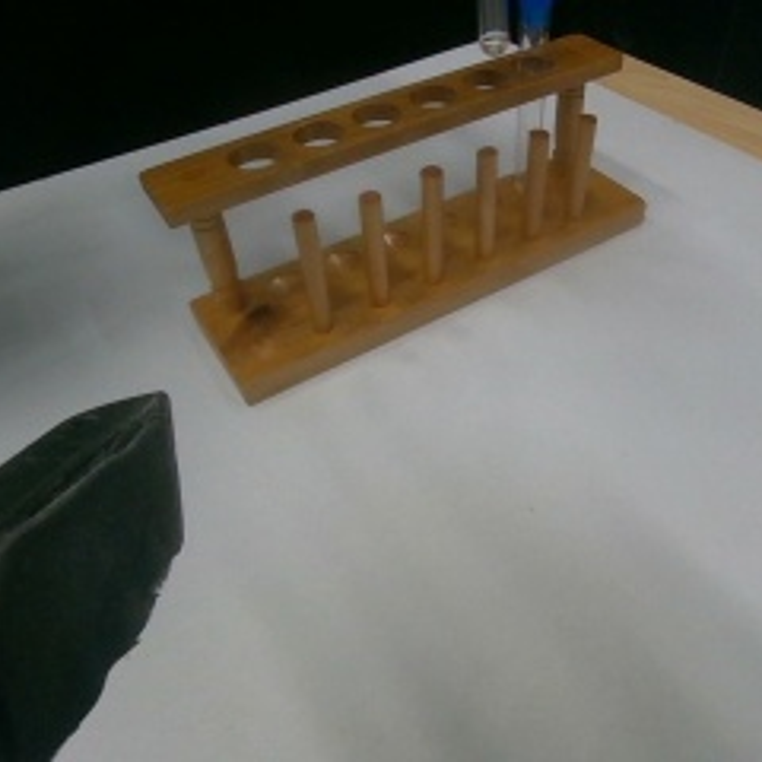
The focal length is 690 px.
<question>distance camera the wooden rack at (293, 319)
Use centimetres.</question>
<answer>32.2 cm.</answer>
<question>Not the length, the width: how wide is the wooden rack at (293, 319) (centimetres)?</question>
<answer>10.3 cm.</answer>
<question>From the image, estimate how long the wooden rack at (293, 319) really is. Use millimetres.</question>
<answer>194 mm.</answer>
